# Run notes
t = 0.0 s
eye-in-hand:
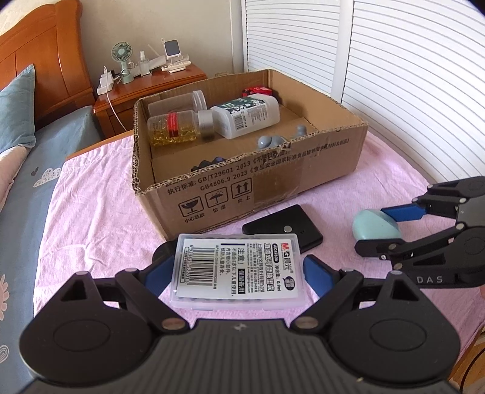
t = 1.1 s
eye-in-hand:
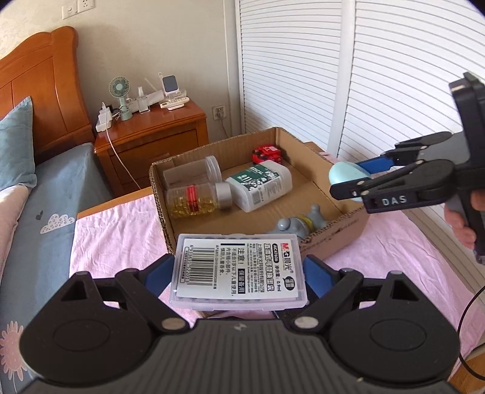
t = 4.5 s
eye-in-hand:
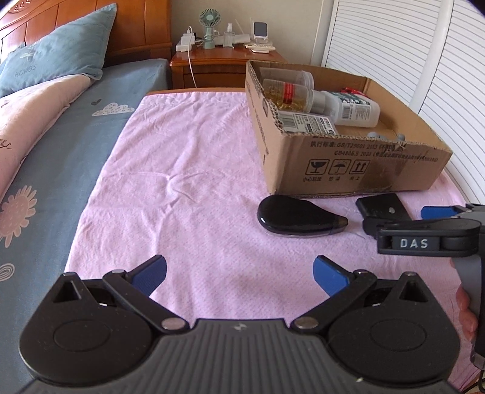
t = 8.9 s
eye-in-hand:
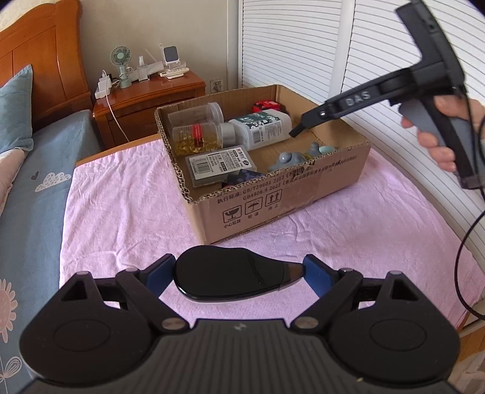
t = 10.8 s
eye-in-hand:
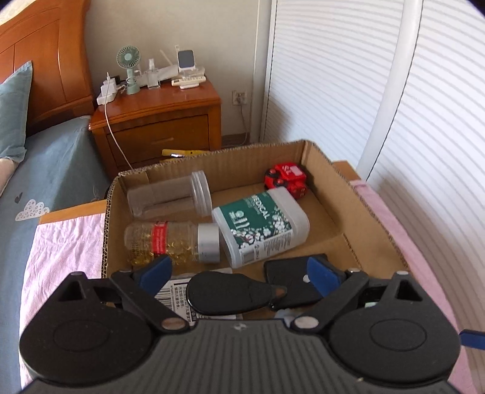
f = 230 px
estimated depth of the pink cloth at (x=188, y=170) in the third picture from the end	10 inches
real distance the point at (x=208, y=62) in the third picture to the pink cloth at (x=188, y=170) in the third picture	28 inches
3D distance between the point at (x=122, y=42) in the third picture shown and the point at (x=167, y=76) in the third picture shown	13 inches
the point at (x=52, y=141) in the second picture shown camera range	30 inches
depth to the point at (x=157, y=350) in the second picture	2 inches
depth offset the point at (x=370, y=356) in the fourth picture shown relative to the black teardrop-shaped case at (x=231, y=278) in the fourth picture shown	-4 inches
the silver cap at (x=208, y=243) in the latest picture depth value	8 inches
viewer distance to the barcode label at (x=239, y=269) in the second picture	6 inches
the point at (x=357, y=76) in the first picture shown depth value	20 inches
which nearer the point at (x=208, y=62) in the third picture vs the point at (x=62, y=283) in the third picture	the point at (x=62, y=283) in the third picture
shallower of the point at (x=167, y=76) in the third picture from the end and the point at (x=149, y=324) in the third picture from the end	the point at (x=149, y=324) in the third picture from the end
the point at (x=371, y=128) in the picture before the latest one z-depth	22 inches
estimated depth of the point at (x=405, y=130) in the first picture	17 inches
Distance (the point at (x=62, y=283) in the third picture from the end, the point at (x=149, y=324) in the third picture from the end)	2 inches
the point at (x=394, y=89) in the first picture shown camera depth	16 inches
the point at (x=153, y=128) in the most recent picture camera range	28 inches
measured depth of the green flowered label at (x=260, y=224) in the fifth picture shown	8 inches
